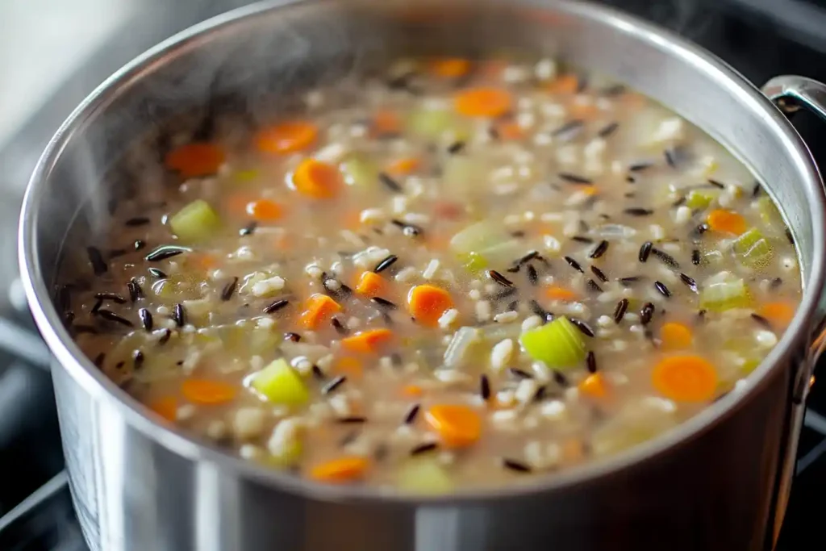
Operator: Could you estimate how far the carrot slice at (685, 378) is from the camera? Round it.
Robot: Roughly 51 cm
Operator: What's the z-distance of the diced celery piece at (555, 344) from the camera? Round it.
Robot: Roughly 52 cm
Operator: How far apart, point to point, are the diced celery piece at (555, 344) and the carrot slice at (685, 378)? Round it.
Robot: Roughly 4 cm
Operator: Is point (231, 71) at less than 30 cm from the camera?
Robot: No
